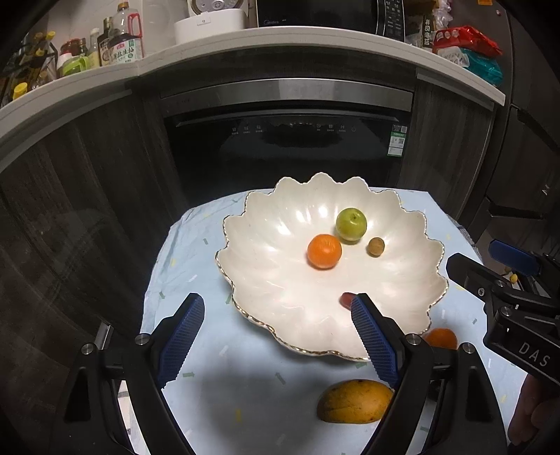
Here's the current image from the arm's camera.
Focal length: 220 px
How far does the camera sit from the green apple? Give it in cm. Format: JSON
=> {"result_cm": 28.9}
I need to know which of the orange at (325, 248) and the light blue cloth is farther from the camera. Format: JSON
=> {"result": "orange"}
Estimate the orange at (325, 248)'s real width, not how big it looks in the image. Give it in cm. Format: JSON
=> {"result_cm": 4.5}
